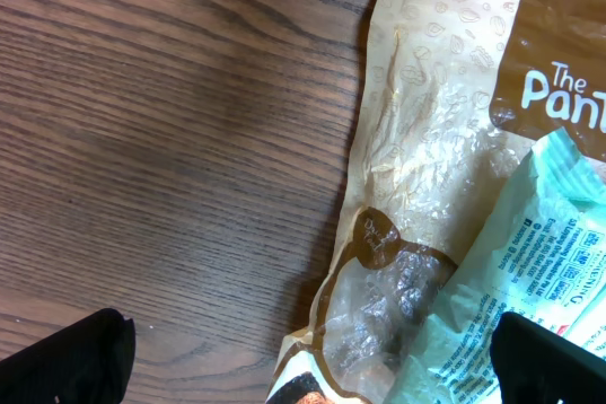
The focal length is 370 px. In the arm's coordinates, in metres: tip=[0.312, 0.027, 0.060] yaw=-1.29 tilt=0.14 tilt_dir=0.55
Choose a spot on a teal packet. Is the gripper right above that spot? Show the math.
Teal packet: pixel (561, 257)
Going straight down, the gripper lands at: (306, 227)
Gap right in the picture ≈ 0.067 m
Gap up in the picture ≈ 0.019 m (measured in the arm's xy plane; from this camera angle, the point appears below the landing spot)
Picture right, in the arm's axes = (cos(yaw), sin(yaw)) = (cos(-1.29), sin(-1.29)) = (0.277, -0.961)
Picture up, in the arm's axes = (-sin(yaw), cos(yaw)) = (0.961, 0.277)
Move = gap right × picture right + gap up × picture up = 0.067 × (0.277, -0.961) + 0.019 × (0.961, 0.277) = (0.037, -0.059) m
Goal = tip + move = (0.312, 0.027) + (0.037, -0.059) = (0.349, -0.032) m
Distance to move = √(0.037² + (-0.059)²) = 0.070 m
Lined up (within 0.02 m)? 0.070 ≥ 0.02, so no
